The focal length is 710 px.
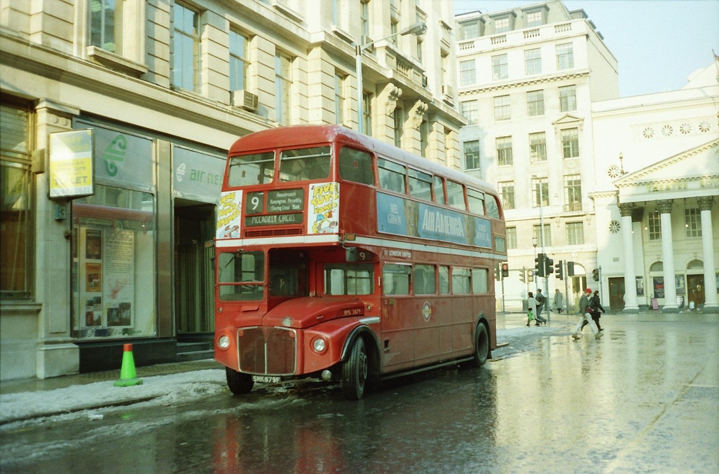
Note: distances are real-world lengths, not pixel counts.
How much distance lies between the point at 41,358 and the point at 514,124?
57.3m

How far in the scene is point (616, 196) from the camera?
59.1 metres

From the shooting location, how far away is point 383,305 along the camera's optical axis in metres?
11.9

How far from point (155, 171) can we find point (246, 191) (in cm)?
650

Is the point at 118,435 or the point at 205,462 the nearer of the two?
the point at 205,462

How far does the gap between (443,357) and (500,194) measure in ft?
172

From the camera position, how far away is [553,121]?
6331cm

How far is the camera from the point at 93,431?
8664mm

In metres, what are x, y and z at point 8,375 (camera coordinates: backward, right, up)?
(-13.09, -6.48, -2.55)

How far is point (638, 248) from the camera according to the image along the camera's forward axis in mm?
58375

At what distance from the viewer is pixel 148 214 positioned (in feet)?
55.5

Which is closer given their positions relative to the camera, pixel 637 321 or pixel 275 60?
pixel 275 60

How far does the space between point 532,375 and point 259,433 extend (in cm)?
712

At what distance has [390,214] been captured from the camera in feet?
40.3

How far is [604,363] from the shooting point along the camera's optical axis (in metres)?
15.7

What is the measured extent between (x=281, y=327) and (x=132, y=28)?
9496 mm

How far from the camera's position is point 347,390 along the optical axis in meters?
10.7

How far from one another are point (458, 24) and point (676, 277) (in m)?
32.5

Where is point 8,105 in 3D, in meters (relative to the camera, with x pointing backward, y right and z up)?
(-13.88, -6.86, 2.57)

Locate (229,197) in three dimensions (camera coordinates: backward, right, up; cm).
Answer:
(-1159, -212, 64)

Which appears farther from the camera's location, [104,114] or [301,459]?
[104,114]

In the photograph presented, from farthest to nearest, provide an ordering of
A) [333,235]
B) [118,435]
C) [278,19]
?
[278,19] → [333,235] → [118,435]

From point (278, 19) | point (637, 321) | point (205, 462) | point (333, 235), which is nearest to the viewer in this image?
point (205, 462)
